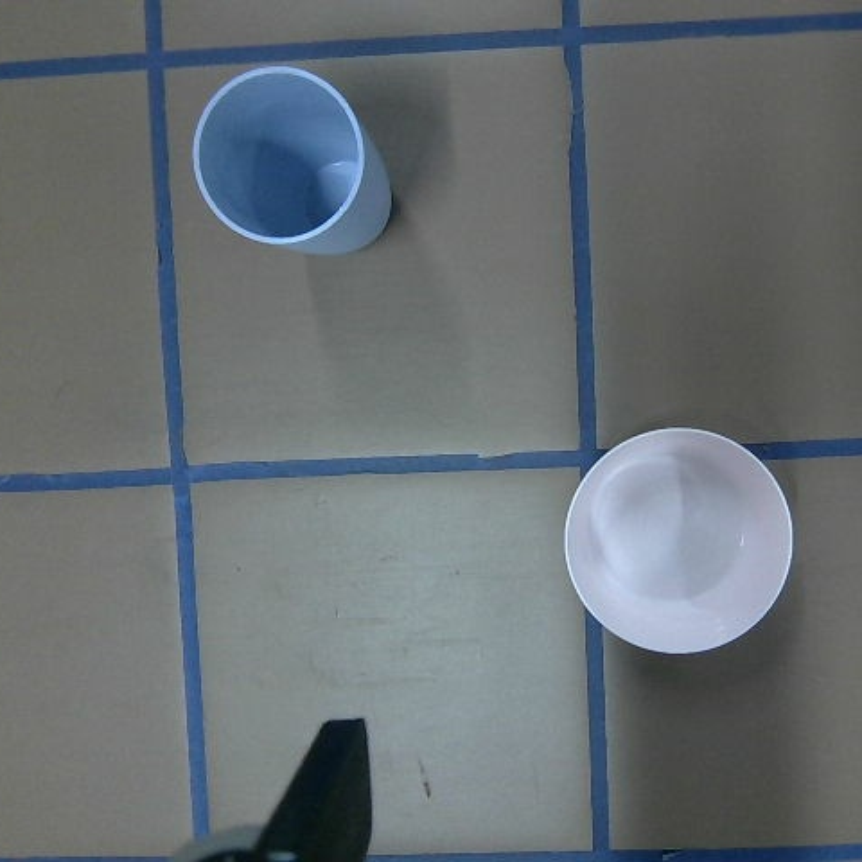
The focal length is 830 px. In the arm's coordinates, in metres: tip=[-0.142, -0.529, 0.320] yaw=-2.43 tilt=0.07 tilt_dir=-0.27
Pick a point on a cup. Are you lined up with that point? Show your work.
Cup: at (286, 162)
Spot straight below the gripper: (597, 508)
Offset right in the image ~ -0.170 m
Offset up in the image ~ 0.196 m
Image right, in the arm's axes = (cos(yaw), sin(yaw)) = (cos(-2.43), sin(-2.43)) = (-0.757, -0.653)
Image up, in the arm's axes = (-sin(yaw), cos(yaw)) = (0.653, -0.757)
Move = offset right * image right + offset up * image up = -0.170 * (-0.757, -0.653) + 0.196 * (0.653, -0.757) = (0.257, -0.037) m
New position = tip + move = (-0.142, -0.529) + (0.257, -0.037) = (0.115, -0.566) m
Distance to move = sqrt(0.257**2 + (-0.037)**2) = 0.260 m
Lined up (within 0.02 m)? 0.260 >= 0.02, so no
